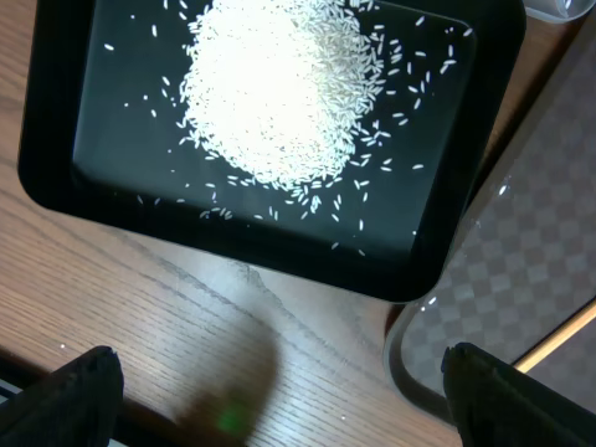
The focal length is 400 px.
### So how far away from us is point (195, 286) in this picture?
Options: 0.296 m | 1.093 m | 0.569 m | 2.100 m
0.296 m

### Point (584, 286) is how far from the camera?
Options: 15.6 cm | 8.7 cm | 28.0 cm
28.0 cm

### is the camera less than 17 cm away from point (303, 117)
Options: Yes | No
No

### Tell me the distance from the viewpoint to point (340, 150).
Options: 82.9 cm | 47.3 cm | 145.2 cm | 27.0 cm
27.0 cm

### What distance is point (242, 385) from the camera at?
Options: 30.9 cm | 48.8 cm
30.9 cm

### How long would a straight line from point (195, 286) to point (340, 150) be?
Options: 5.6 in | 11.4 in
5.6 in

